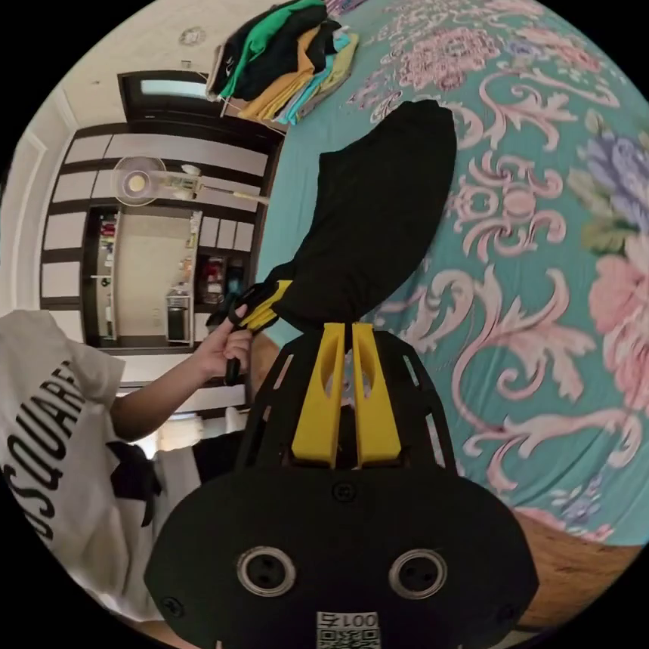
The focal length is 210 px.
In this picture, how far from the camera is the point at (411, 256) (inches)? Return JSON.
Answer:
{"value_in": 9.8}
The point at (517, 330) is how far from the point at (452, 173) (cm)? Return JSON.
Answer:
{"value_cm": 20.6}
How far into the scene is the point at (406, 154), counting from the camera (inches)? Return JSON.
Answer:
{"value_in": 9.7}
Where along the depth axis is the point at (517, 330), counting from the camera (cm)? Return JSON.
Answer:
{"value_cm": 15.0}
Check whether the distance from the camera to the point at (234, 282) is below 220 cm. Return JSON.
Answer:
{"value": false}
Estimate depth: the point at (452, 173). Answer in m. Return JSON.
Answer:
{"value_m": 0.196}
